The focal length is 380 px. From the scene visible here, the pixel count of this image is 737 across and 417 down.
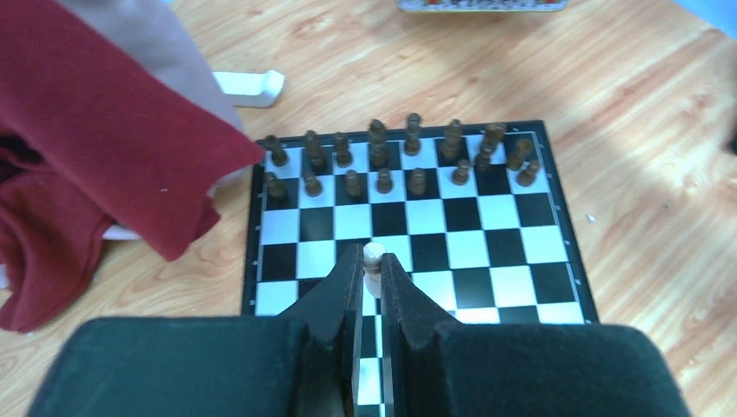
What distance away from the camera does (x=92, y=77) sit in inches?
5.71

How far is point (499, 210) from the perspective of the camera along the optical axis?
32.5 centimetres

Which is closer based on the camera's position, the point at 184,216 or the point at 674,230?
the point at 184,216

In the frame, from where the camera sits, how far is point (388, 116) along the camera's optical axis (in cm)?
38.8

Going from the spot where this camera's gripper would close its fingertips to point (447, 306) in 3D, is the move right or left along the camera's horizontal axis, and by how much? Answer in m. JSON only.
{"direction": "right", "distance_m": 0.057}

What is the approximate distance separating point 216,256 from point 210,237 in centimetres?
2.1

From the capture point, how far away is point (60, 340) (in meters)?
0.313

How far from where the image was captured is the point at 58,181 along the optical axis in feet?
0.929

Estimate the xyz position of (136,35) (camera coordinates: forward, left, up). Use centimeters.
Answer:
(18.4, 11.9, 8.8)

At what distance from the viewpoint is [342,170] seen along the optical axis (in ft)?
1.138

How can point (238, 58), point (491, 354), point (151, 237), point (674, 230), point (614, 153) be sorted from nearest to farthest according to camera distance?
point (491, 354) < point (151, 237) < point (674, 230) < point (614, 153) < point (238, 58)

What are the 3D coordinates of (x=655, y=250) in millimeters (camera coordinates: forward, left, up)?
(320, -242, -33)

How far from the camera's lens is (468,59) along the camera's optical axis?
414 millimetres

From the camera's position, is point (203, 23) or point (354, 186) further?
point (203, 23)

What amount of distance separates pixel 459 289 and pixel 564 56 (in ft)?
0.968

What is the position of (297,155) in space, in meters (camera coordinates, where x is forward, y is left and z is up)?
(0.356, 0.073, 0.053)

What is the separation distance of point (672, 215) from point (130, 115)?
0.412 m

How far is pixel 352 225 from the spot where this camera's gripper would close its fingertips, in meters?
0.178

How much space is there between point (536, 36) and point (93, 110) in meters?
0.433

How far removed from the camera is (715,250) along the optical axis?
1.041ft

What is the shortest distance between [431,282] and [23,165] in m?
0.319

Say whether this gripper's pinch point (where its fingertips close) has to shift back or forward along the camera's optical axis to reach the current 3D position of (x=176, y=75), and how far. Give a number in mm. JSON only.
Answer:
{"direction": "forward", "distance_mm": 64}

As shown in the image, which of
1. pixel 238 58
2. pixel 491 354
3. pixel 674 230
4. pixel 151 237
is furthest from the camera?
pixel 238 58

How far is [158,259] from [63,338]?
0.096m

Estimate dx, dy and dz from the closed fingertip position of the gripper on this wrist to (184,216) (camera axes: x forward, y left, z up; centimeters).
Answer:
(7.6, 11.4, 1.6)

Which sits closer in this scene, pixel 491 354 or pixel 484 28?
pixel 491 354

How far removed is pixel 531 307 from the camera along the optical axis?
291 mm
